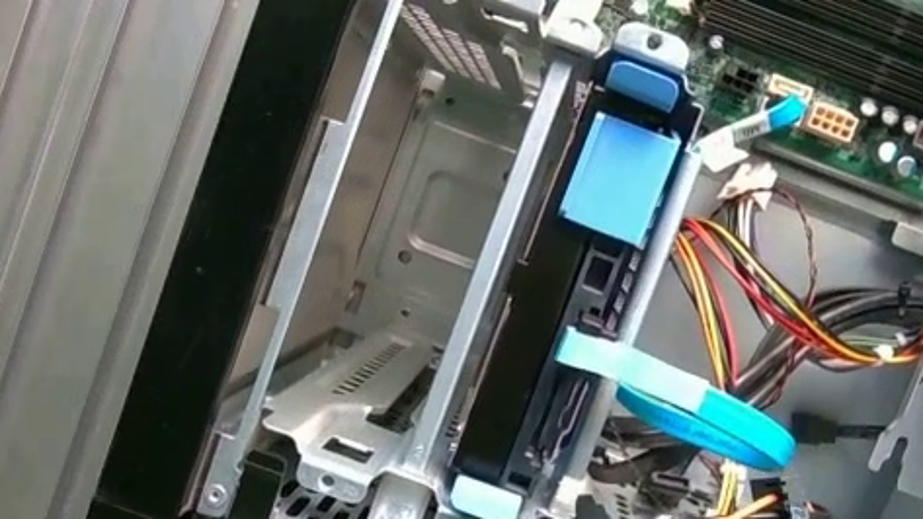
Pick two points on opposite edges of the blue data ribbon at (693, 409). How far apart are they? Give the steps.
Physical size ≈ 6.1 cm
Endpoints: (560, 343), (789, 457)
Size in pixels = √((789 - 560)² + (457 - 343)²) = 256 px
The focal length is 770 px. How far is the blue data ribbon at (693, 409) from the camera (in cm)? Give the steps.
Depth = focal length · physical size / size in pixels = 770 · 6.1 / 256 = 18.3 cm
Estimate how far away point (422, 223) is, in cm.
33.4
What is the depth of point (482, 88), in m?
0.319
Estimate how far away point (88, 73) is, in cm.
33.8
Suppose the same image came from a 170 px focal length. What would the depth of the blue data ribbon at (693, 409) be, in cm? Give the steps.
Depth = focal length · physical size / size in pixels = 170 · 6.1 / 256 = 4.1 cm
